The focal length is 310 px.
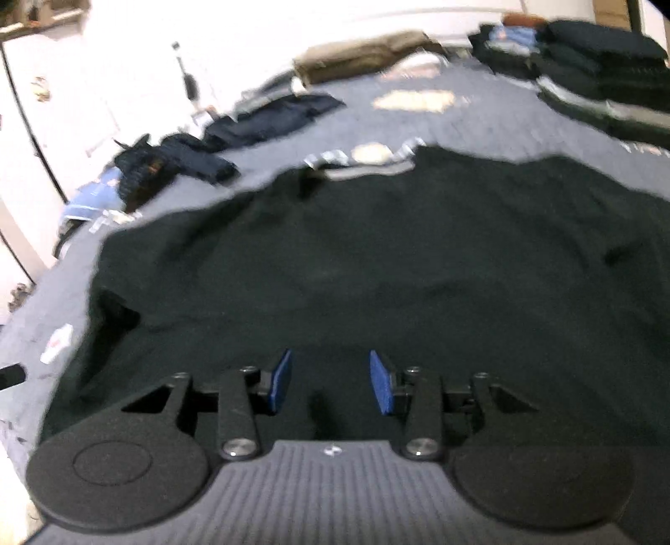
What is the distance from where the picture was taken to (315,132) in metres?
0.633

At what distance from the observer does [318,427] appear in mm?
163

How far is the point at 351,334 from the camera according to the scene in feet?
0.678

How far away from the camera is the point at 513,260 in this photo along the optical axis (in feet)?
0.688

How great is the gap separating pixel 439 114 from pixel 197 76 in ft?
5.878

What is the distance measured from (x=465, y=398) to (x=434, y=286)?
0.139 m

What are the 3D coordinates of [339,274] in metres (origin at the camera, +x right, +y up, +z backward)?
(0.007, 0.006, -0.256)

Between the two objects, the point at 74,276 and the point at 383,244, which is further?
the point at 74,276

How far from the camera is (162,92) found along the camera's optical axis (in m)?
1.654

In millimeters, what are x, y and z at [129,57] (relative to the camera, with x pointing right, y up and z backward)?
(-1454, 1613, -1444)

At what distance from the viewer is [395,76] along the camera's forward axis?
1.029 m

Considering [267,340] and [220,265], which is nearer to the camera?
[267,340]

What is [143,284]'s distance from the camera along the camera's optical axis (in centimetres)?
31.5

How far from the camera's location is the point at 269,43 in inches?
52.90

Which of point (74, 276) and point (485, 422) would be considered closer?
point (485, 422)

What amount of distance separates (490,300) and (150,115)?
8.125 ft

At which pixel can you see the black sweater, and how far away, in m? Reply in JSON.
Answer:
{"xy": [377, 260], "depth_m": 0.257}

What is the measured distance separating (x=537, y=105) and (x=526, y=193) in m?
0.500
